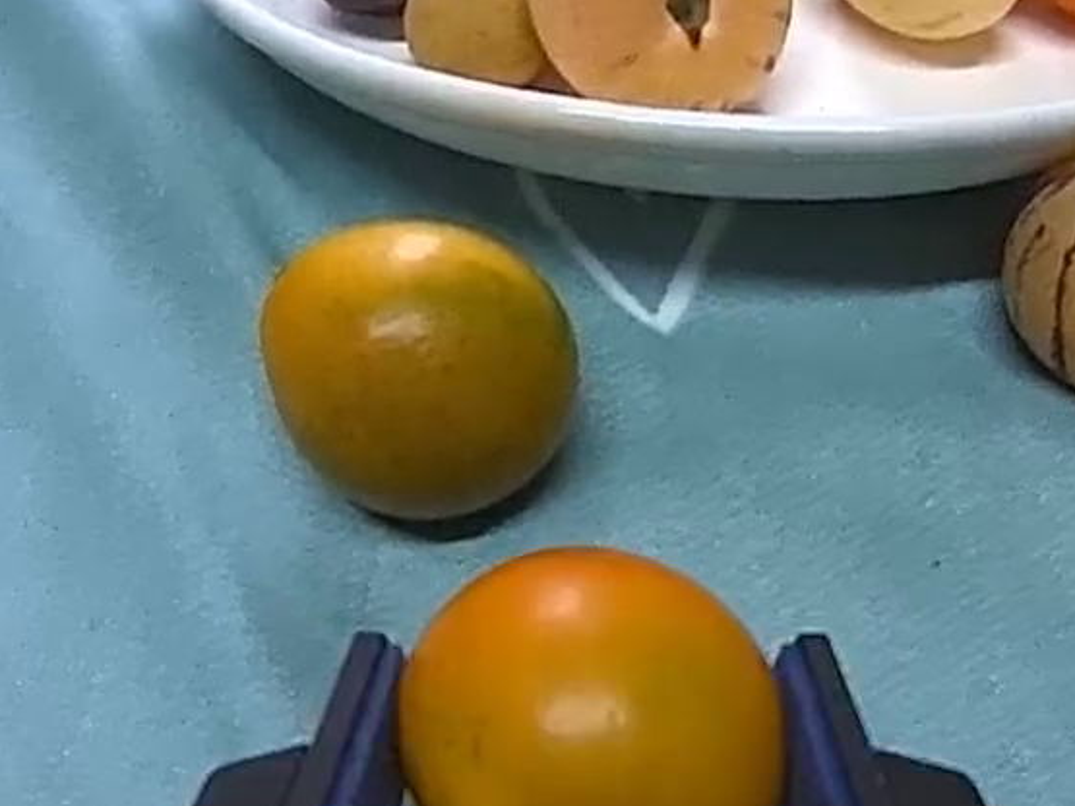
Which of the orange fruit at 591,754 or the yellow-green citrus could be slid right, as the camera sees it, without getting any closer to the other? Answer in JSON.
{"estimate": "the orange fruit"}
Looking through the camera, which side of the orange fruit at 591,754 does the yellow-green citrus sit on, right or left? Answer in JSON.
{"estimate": "left"}
